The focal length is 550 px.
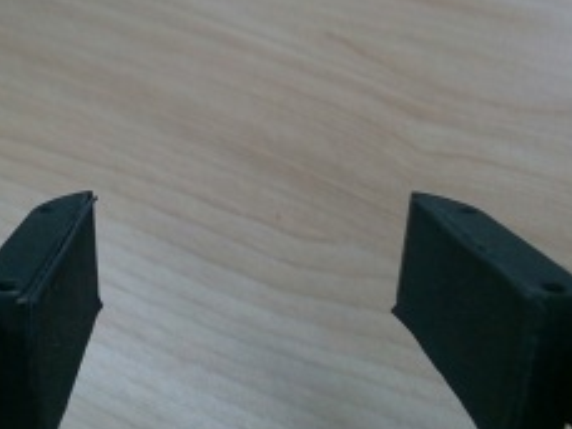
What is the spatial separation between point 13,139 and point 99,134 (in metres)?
0.030

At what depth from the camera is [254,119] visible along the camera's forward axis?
0.642ft

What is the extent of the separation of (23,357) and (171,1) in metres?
0.201

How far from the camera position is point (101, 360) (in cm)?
14.1

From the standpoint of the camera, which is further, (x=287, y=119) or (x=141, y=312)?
(x=287, y=119)

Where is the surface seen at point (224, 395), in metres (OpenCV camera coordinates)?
(-0.016, 0.046, 0.140)

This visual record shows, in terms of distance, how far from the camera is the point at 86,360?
14.0 cm

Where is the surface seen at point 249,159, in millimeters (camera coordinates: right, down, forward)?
(-13, -19, 185)

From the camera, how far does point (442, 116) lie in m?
0.207

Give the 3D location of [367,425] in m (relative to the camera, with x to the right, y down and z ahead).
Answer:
(0.019, 0.052, 0.141)

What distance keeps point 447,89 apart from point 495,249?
0.144 m

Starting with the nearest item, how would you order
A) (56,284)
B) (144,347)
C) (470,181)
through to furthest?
1. (56,284)
2. (144,347)
3. (470,181)

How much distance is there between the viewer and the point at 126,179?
175 millimetres

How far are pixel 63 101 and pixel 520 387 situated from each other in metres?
0.173

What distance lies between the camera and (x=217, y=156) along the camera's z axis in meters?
0.184

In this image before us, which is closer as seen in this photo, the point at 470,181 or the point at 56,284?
the point at 56,284

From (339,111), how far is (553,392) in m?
0.140

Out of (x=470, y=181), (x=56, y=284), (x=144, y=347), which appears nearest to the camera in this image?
(x=56, y=284)

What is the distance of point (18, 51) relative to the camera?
8.02 inches

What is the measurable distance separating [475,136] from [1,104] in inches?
6.74

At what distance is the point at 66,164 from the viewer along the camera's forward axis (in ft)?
0.575

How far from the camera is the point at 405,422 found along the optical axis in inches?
5.63
